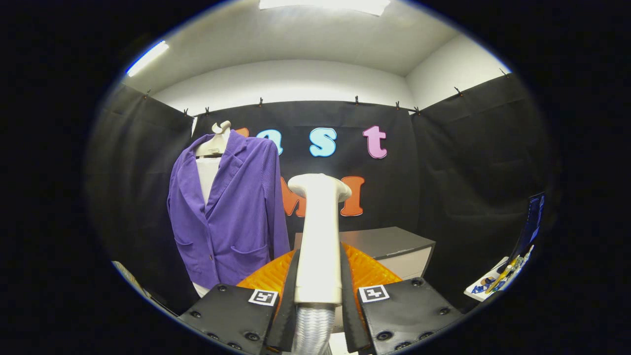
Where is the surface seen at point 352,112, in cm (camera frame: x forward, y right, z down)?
(115.0, 26.1, -65.4)

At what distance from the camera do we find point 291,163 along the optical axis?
1081mm

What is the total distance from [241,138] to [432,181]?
48.35 inches

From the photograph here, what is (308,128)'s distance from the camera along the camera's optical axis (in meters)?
1.112

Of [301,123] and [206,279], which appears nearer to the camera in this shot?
[206,279]

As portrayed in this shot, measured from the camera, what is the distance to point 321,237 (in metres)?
0.120

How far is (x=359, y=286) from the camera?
0.072m

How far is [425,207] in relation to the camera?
1.045m

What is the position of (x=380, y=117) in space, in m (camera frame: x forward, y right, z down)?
(1.150, 0.498, -0.626)

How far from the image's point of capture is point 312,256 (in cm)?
10.3

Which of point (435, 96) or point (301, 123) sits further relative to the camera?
point (435, 96)

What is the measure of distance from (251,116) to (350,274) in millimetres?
1381

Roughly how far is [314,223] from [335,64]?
2466 mm

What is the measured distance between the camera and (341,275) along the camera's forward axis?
8.7cm

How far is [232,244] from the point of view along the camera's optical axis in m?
0.397

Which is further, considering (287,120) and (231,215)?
(287,120)

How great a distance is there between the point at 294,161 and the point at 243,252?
2.615ft
